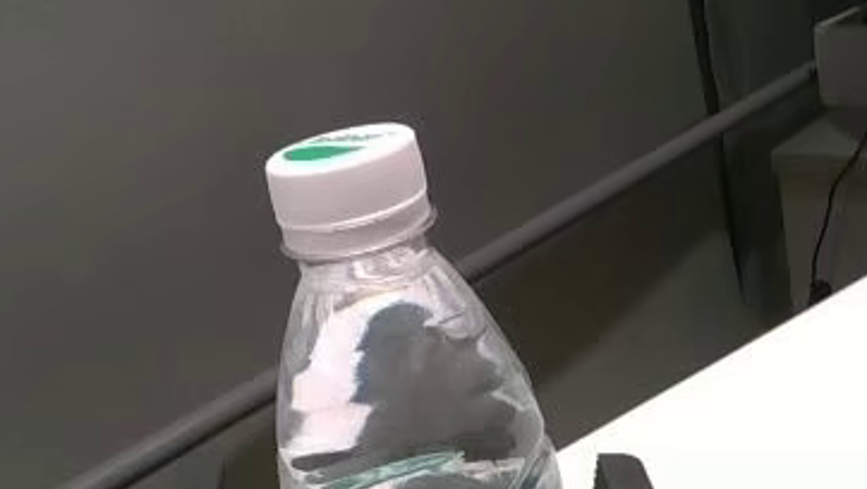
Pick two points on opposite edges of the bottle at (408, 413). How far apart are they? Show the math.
Actual size ≈ 5.5 cm
Edge pixels: (276, 440), (532, 389)
Size in the image = √((532 - 276)² + (440 - 389)²) = 261 px
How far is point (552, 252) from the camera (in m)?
1.101
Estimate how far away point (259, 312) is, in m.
0.875
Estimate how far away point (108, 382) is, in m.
0.796
